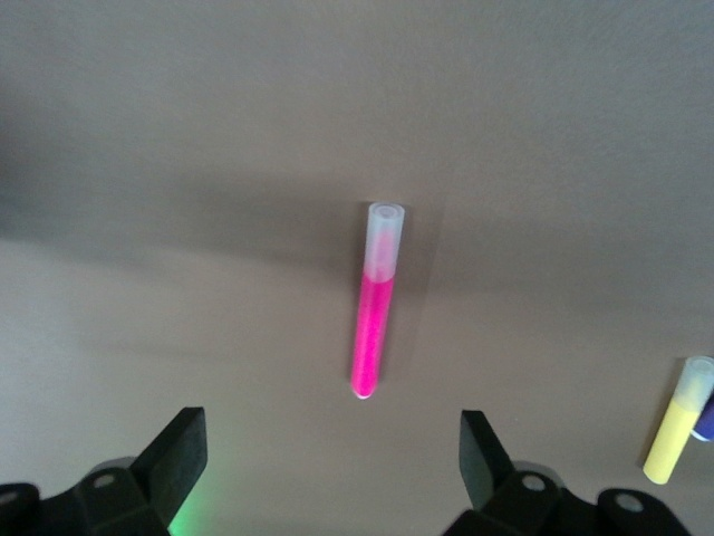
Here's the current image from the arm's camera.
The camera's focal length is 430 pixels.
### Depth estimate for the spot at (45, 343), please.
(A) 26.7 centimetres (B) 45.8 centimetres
A

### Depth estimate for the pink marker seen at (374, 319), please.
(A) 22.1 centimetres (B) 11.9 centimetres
A

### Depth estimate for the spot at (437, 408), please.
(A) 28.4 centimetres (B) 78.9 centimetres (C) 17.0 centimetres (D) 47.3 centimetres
A

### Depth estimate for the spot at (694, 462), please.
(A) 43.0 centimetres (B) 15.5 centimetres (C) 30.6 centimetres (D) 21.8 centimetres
C

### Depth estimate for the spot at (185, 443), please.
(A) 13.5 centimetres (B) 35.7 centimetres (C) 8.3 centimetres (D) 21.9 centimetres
A

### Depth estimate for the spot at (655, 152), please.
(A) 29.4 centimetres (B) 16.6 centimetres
B

